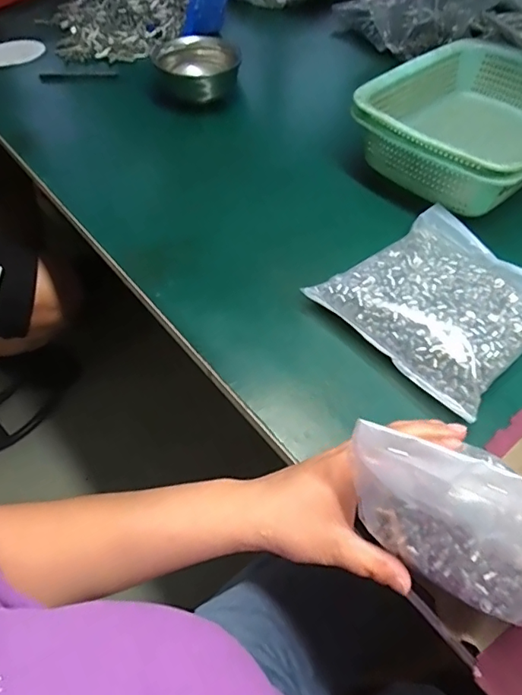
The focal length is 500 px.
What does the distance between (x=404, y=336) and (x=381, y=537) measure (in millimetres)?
178

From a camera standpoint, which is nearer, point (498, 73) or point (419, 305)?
point (419, 305)

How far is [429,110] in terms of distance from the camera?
66.8cm

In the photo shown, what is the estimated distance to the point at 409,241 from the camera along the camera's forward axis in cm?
51.0

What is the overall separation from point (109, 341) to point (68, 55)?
2.005 feet

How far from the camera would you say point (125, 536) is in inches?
13.66

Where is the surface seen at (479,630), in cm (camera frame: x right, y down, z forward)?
(14.2, 18.2, 33.5)

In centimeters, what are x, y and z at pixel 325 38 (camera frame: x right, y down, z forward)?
(11.8, -56.5, 88.3)

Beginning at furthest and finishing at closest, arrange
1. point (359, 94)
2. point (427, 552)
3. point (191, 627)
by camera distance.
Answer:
1. point (359, 94)
2. point (427, 552)
3. point (191, 627)

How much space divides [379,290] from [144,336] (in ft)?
2.786

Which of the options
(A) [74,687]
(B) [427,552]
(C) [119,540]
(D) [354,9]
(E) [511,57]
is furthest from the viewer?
(D) [354,9]

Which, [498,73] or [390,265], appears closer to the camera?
[390,265]

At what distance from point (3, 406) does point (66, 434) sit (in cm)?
16.4

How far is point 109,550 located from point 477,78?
0.723 metres

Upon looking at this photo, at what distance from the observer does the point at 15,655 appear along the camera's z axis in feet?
0.749

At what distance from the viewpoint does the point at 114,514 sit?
1.179 ft

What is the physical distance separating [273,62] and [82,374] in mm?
817

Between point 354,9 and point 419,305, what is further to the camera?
point 354,9

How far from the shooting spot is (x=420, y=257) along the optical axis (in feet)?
1.579

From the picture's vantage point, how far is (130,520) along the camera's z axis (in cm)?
35.5

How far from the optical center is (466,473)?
28.7 cm

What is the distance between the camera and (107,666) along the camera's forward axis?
0.241 m

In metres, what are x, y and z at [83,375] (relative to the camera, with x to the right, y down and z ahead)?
(-0.423, 0.065, 1.226)
